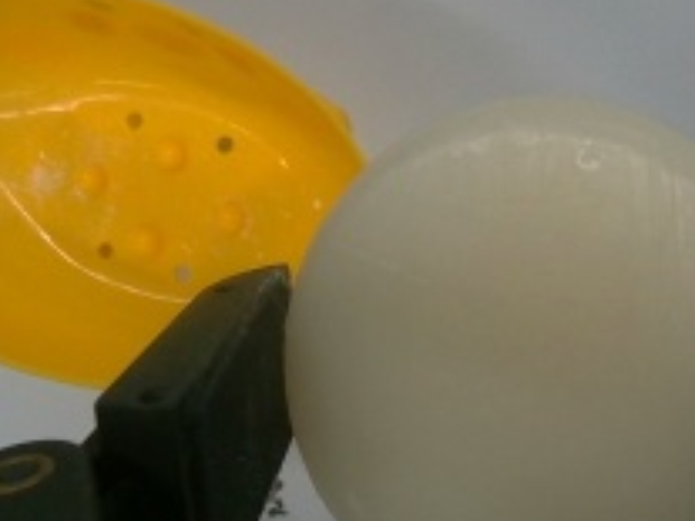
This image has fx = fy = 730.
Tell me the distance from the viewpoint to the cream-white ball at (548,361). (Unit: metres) 0.07m.
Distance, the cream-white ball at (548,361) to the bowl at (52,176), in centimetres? 15cm.
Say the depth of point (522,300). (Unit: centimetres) 7cm.
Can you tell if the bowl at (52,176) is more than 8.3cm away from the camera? Yes.
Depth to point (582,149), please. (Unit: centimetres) 7cm.
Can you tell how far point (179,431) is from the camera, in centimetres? 7cm.
